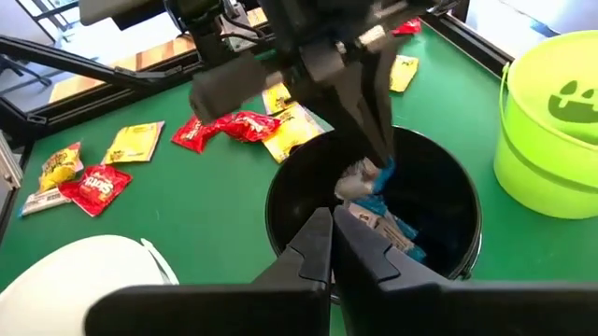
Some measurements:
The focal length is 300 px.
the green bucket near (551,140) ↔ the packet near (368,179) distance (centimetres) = 13.8
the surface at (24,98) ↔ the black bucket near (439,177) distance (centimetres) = 281.6
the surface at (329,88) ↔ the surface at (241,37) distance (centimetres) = 42.7
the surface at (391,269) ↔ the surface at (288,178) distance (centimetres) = 19.3
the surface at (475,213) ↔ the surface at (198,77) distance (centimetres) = 18.1
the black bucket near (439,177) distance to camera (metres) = 0.242
